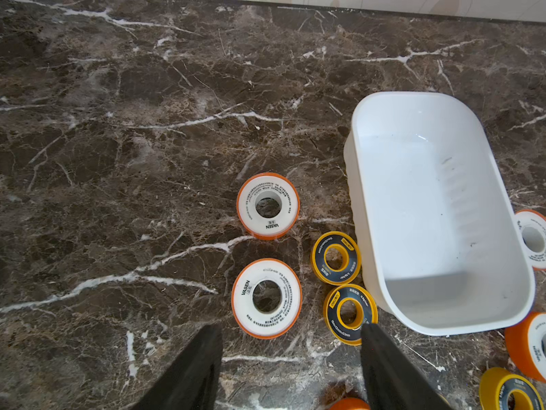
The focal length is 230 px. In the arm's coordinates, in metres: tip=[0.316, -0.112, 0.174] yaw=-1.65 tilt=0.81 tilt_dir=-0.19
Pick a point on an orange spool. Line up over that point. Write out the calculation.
Orange spool: pixel (545, 346)
Spot straight below the gripper: (272, 308)
Gap right in the picture ≈ 0.313 m
Gap up in the picture ≈ -0.043 m
Picture right, in the arm's axes = (cos(yaw), sin(yaw)) = (cos(-1.65), sin(-1.65)) = (-0.079, -0.997)
Picture up, in the arm's axes = (-sin(yaw), cos(yaw)) = (0.997, -0.079)
Move = gap right × picture right + gap up × picture up = 0.313 × (-0.079, -0.997) + (-0.043) × (0.997, -0.079) = (-0.068, -0.309) m
New position = tip + move = (0.316, -0.112) + (-0.068, -0.309) = (0.248, -0.421) m
Distance to move = √((-0.068)² + (-0.309)²) = 0.316 m
Lined up before the move (within 0.02 m)? 0.316 ≥ 0.02, so no
